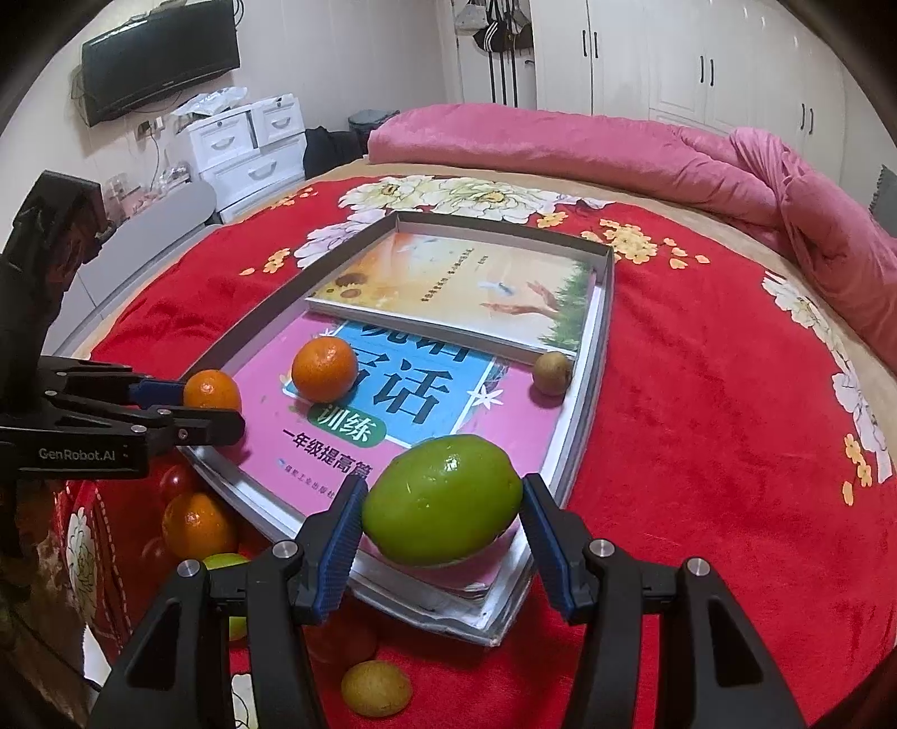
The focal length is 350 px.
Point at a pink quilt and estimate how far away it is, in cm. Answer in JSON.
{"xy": [616, 151], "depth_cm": 45.8}
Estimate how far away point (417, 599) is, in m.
0.12
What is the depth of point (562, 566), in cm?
7.0
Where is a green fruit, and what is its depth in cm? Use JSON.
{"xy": [442, 498], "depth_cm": 9.7}
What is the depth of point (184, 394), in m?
0.15
